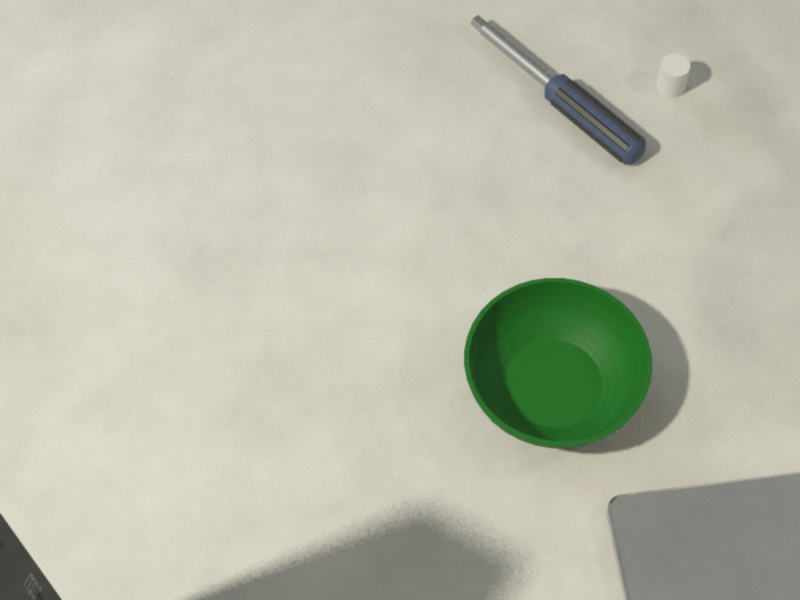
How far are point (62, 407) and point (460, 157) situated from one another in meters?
0.302

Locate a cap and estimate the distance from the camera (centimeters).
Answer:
[673,75], 97.6 centimeters

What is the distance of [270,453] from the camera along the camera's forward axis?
0.876 meters

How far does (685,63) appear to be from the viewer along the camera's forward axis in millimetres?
980

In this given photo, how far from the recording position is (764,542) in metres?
0.832

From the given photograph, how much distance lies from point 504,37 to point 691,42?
0.428ft

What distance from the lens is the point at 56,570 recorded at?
0.844 meters

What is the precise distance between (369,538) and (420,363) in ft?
0.380

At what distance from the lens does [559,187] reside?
3.161ft

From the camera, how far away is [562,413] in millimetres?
881

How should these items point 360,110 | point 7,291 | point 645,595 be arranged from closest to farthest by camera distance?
point 645,595 → point 7,291 → point 360,110

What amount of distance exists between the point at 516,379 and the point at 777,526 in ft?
0.568

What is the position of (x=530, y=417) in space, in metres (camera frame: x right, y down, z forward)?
(0.078, 0.070, 0.880)

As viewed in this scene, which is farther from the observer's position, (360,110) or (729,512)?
(360,110)

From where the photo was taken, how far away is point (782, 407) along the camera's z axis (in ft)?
2.903

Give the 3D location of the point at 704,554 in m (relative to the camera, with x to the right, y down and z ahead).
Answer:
(0.171, 0.143, 0.829)

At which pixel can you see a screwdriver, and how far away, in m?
[573, 101], 0.971 m

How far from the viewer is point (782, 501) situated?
2.767 ft

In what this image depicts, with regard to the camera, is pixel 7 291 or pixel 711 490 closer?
pixel 711 490
